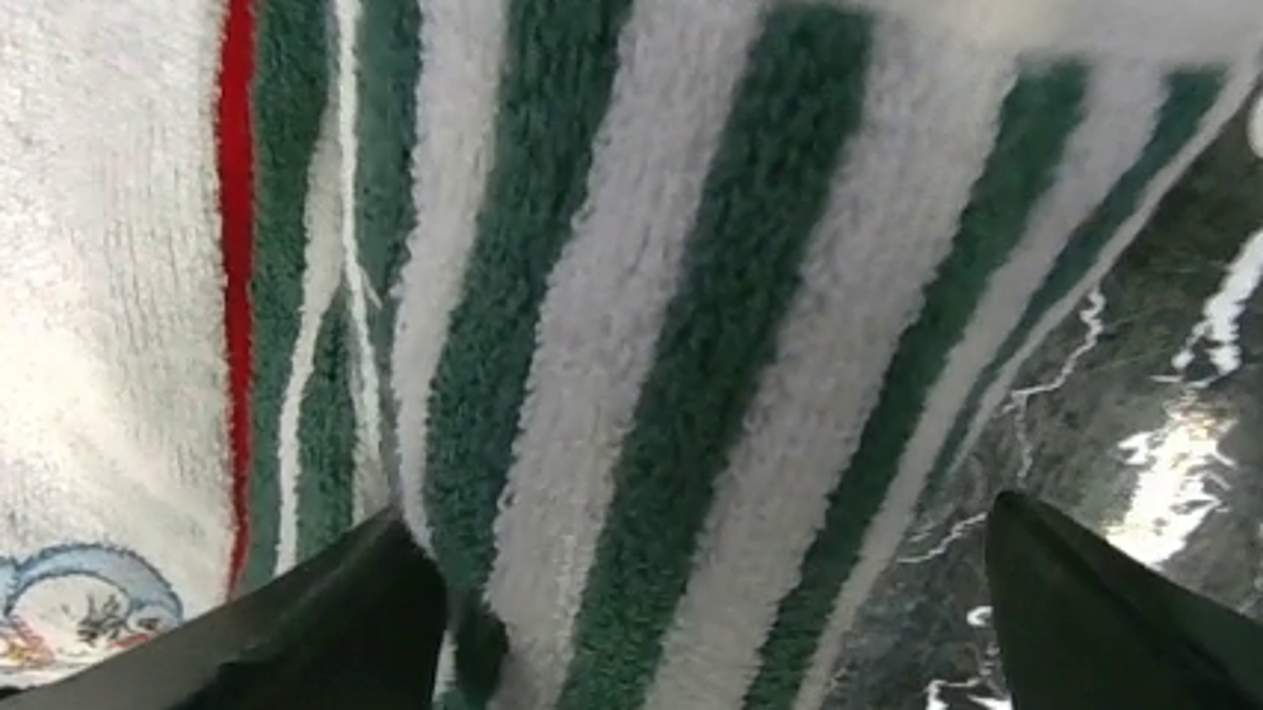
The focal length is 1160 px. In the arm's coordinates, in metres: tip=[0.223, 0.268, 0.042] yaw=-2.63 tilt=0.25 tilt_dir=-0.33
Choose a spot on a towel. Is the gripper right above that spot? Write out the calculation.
Towel: pixel (551, 99)
Going straight down, the gripper lands at: (716, 521)
Error right in the picture ≈ -0.006 m
Error up in the picture ≈ 0.070 m
Picture right, in the arm's axes = (cos(yaw), sin(yaw)) = (cos(-2.63), sin(-2.63)) = (-0.872, -0.490)
Picture up, in the arm's axes = (-sin(yaw), cos(yaw)) = (0.490, -0.872)
Move = error right · picture right + error up · picture up = -0.006 · (-0.872, -0.490) + 0.070 · (0.490, -0.872) = (0.040, -0.058) m
New position = tip + move = (0.223, 0.268) + (0.040, -0.058) = (0.263, 0.210) m
Length of the move = √(0.040² + (-0.058)²) = 0.070 m
Lined up (within 0.02 m)? 0.070 ≥ 0.02, so no
